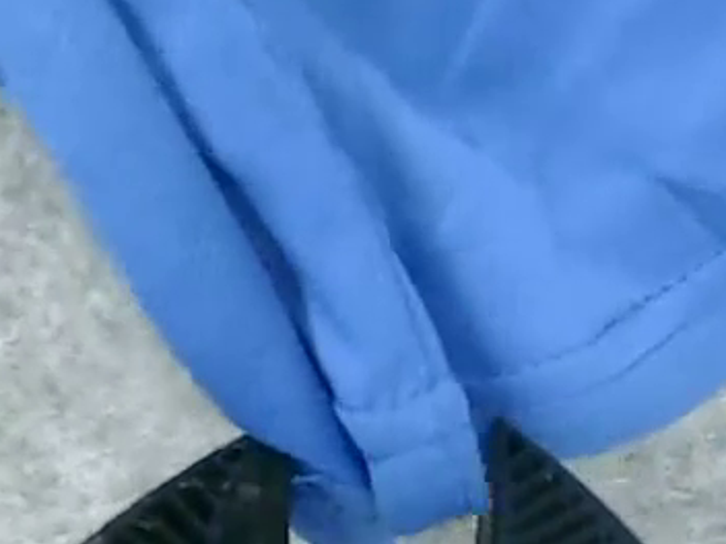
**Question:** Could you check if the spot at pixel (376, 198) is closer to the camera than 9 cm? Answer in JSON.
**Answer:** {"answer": false}

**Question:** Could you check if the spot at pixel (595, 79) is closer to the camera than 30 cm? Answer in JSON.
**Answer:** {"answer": true}

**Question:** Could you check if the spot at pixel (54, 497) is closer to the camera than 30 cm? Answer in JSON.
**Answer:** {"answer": true}

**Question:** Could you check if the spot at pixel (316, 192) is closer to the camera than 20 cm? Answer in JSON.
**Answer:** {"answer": true}

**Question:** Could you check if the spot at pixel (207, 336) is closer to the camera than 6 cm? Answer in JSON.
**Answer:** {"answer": false}

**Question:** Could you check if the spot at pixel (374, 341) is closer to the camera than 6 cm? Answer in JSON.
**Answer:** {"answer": false}

